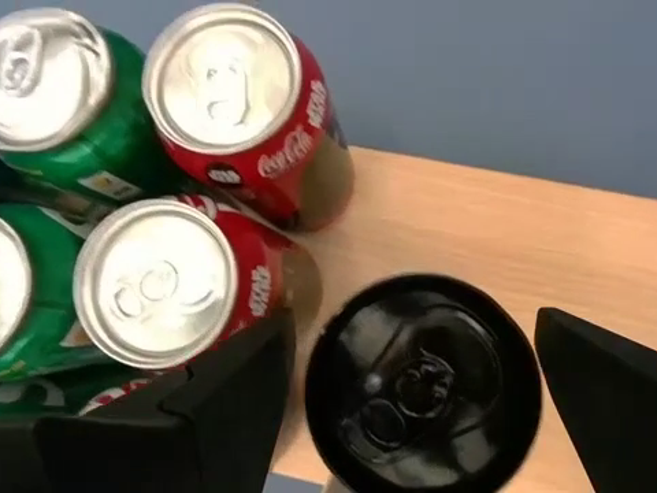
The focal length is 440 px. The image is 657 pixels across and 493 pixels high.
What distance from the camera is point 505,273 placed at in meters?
0.25

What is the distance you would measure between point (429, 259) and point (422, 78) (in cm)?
14.3

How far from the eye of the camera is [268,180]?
169 mm

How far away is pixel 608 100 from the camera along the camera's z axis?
0.29m

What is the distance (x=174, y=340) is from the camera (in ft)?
0.50

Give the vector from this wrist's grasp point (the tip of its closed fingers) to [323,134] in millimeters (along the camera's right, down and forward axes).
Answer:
(-23, -63, 66)

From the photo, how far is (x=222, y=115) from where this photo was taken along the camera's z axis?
0.527 feet

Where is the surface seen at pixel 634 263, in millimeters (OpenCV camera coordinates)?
(177, 10, 238)

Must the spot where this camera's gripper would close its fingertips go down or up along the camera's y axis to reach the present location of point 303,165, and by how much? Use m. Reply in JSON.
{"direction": "up", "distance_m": 0.051}

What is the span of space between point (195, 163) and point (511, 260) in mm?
183

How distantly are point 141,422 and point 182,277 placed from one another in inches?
4.25

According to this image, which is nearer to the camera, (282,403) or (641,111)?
(282,403)

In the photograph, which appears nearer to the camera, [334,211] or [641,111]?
[334,211]

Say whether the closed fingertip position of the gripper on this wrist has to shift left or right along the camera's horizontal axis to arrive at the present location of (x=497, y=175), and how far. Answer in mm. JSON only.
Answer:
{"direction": "right", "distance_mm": 81}

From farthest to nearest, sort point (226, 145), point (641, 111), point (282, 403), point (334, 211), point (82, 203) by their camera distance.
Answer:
point (641, 111) → point (334, 211) → point (82, 203) → point (226, 145) → point (282, 403)

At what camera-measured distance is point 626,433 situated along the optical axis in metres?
0.07

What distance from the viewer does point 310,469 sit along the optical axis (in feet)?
0.85

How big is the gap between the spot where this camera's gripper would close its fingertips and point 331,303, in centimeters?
16.3

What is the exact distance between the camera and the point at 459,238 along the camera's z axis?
0.26 meters

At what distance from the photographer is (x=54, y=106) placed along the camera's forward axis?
0.561 feet

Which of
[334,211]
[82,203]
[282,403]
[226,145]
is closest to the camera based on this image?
[282,403]

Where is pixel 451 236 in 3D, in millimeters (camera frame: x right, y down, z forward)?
(74, -6, 262)

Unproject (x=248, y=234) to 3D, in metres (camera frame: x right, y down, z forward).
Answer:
(-0.028, -0.004, 0.165)

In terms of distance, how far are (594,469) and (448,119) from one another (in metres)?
0.27

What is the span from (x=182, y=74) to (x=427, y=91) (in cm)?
20.4

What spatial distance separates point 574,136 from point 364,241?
17.0 centimetres

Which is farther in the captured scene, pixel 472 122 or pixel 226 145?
pixel 472 122
